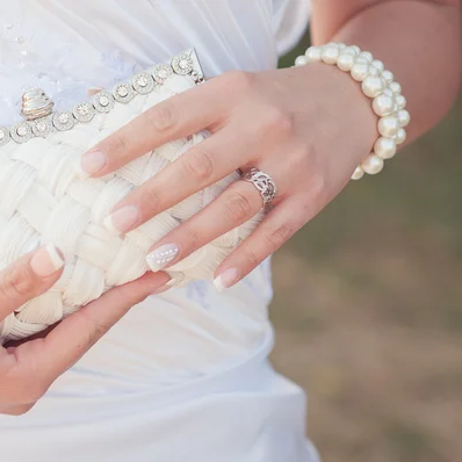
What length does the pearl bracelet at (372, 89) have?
75 mm
